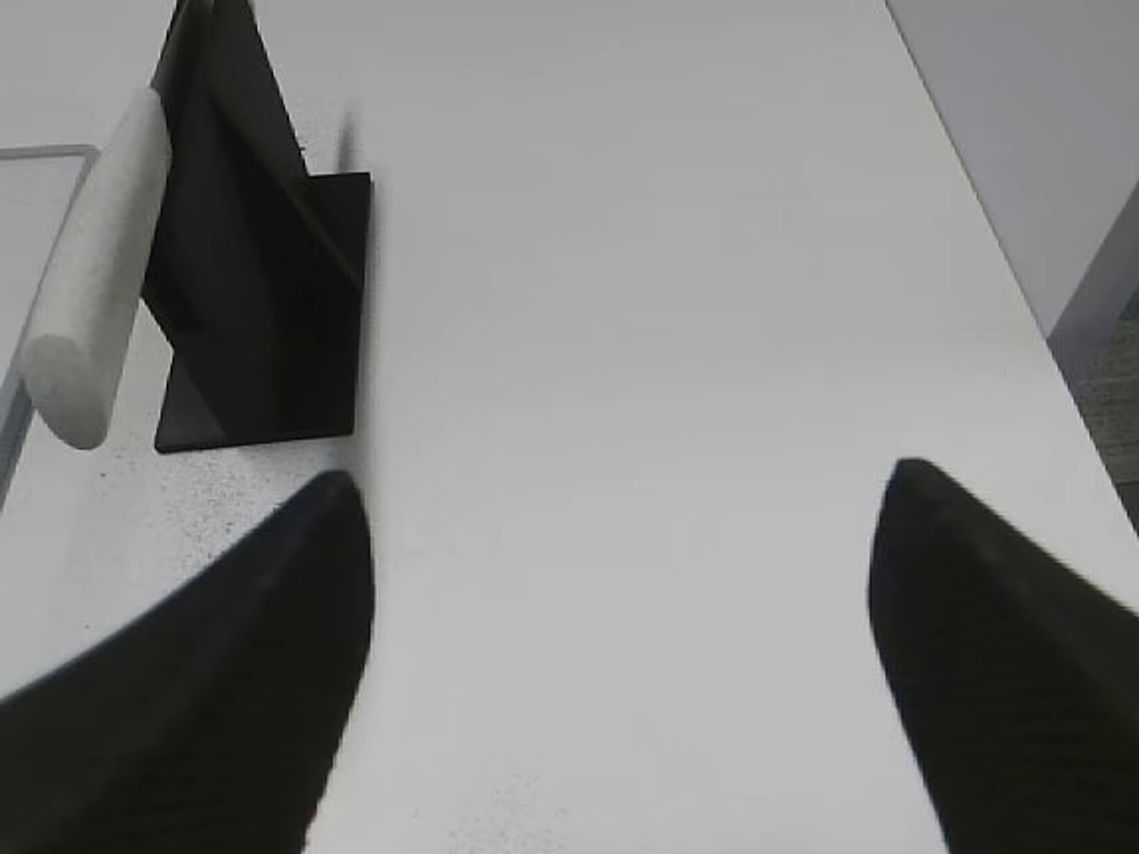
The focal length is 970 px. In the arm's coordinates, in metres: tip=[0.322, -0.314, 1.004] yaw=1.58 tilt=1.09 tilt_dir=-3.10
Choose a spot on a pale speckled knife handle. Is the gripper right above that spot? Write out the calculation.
Pale speckled knife handle: pixel (94, 274)
Going straight down, the gripper lands: below the image
Offset right in the image ≈ -0.146 m
Offset up in the image ≈ 0.125 m
Image right, in the arm's axes = (cos(yaw), sin(yaw)) = (cos(1.58), sin(1.58)) = (-0.009, 1.000)
Image up, in the arm's axes = (-sin(yaw), cos(yaw)) = (-1.000, -0.009)
Move = offset right × image right + offset up × image up = -0.146 × (-0.009, 1.000) + 0.125 × (-1.000, -0.009) = (-0.124, -0.147) m
New position = tip + move = (0.322, -0.314) + (-0.124, -0.147) = (0.198, -0.461) m
Distance to move = √((-0.124)² + (-0.147)²) = 0.192 m
Lined up (within 0.02 m)? 0.192 ≥ 0.02, so no
